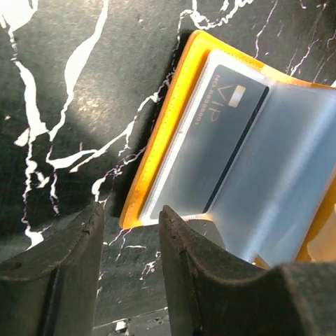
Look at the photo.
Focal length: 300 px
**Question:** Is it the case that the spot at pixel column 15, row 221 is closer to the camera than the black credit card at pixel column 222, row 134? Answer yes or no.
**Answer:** yes

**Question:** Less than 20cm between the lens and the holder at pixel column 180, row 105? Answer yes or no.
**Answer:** yes

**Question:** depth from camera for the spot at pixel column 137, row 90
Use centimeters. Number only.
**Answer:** 13.4

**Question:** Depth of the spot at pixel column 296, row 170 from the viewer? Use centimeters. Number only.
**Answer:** 14.9

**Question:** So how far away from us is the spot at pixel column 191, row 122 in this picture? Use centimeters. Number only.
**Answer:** 15.0

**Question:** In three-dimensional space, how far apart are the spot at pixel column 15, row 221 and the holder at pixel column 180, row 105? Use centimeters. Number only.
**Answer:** 9.3

